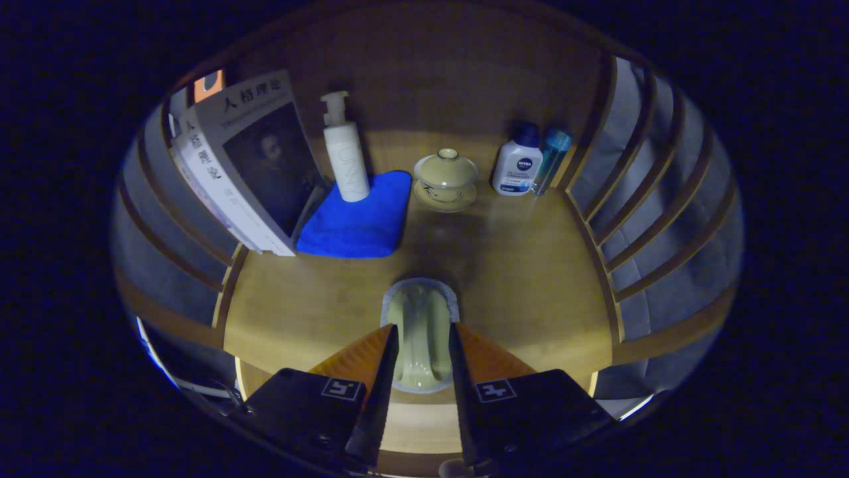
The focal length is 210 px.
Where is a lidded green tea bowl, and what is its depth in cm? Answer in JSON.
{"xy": [446, 174], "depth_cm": 23.5}
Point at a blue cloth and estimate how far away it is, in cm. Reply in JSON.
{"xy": [361, 219], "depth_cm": 25.3}
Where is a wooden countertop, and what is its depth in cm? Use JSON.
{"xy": [524, 265], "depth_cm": 23.5}
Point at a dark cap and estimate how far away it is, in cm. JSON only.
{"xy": [527, 135], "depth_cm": 21.2}
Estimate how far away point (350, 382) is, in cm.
6.4
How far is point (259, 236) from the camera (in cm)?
20.6
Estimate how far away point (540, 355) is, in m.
0.17
